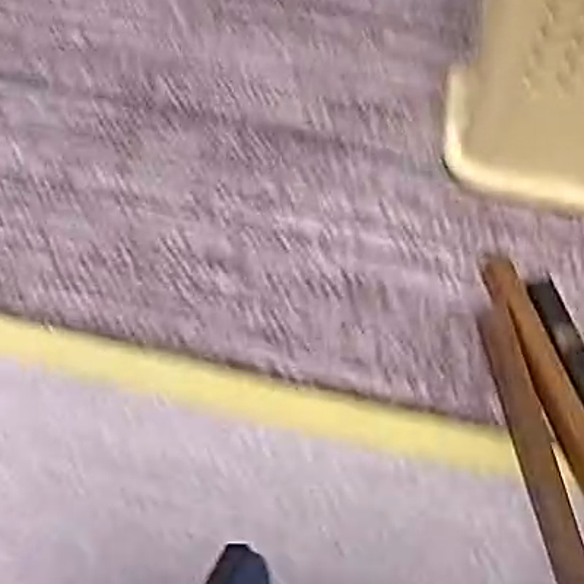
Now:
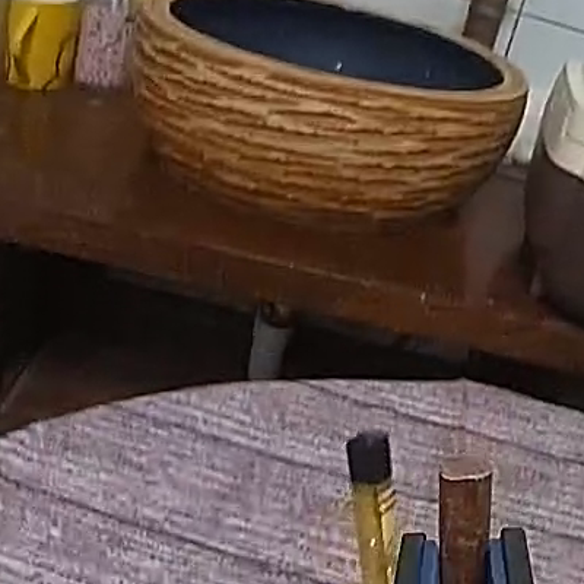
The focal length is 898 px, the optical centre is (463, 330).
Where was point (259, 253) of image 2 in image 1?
out of view
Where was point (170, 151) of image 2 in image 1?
out of view
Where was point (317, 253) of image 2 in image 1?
out of view
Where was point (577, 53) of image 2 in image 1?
out of view
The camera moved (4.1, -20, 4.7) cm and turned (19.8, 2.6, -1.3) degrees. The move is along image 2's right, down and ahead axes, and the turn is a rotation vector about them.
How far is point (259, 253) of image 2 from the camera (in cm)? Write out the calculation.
In image 1: out of view, so can't triangulate
Depth ≈ 70.4 cm
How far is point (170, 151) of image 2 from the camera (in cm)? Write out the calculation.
In image 1: out of view, so can't triangulate
Depth ≈ 74.7 cm
